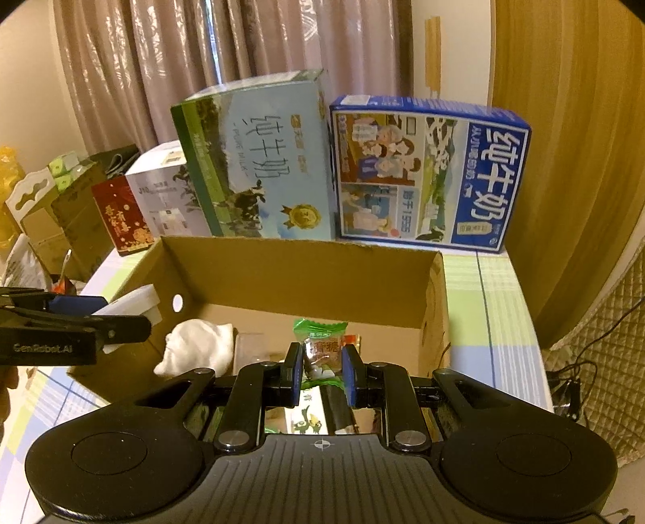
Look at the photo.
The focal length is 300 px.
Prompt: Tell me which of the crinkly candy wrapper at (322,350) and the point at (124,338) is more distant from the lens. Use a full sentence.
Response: From the camera's viewpoint, the farther of the crinkly candy wrapper at (322,350) and the point at (124,338) is the point at (124,338).

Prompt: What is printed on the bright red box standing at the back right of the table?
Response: The box at the back right is blue, not red, and it has cartoon people and large white Chinese characters on it.

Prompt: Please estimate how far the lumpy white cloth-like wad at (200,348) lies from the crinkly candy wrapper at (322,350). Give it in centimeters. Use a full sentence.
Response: Between the lumpy white cloth-like wad at (200,348) and the crinkly candy wrapper at (322,350), the distance is 25.7 centimeters.

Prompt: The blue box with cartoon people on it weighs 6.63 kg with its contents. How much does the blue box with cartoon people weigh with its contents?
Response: It weighs 6.63 kg with its contents.

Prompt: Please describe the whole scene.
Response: A black gripper reaches toward a brown cardboard box holding a white wad, a shiny green packet and some other small items. The box sits on a table with a checked cloth, and several printed boxes with Chinese characters stand behind it. Shiny curtains hang in the background, with a wood-toned surface on the right.

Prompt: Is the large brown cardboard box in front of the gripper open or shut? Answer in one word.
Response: Open

